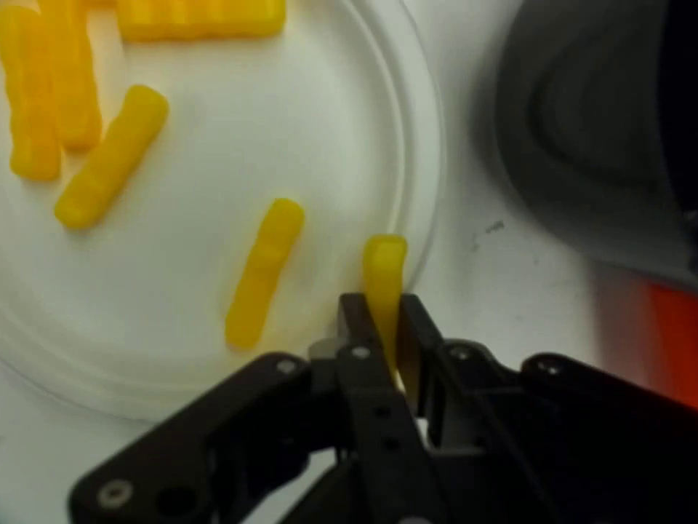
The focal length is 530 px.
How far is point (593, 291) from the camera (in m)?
0.191
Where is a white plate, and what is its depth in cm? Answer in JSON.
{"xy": [303, 122], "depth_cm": 17.5}
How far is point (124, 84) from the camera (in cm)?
17.2
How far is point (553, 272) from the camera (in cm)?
18.9
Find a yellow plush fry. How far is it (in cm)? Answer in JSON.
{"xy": [284, 219], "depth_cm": 17.8}
